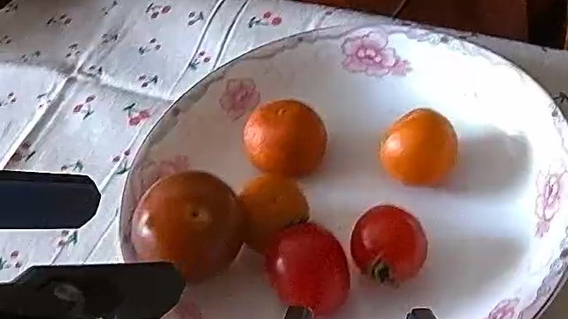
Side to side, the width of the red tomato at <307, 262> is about 3 cm.
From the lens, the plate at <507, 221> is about 25 cm away.
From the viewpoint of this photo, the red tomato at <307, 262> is 22 cm away.
